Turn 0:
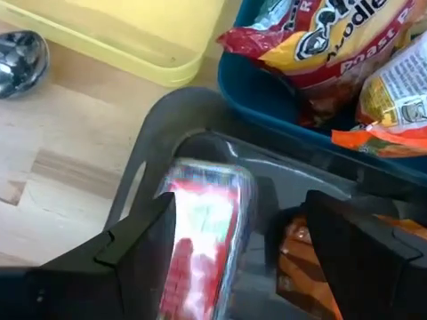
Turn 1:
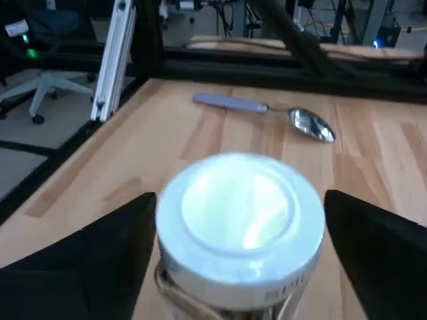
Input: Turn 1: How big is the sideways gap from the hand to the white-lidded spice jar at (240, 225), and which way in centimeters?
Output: left 0.5 centimeters
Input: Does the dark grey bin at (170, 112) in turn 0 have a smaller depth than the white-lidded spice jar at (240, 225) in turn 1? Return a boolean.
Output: false
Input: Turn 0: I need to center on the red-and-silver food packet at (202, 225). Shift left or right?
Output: left
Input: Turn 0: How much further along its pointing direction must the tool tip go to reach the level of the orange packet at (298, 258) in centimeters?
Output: 5.4 centimeters
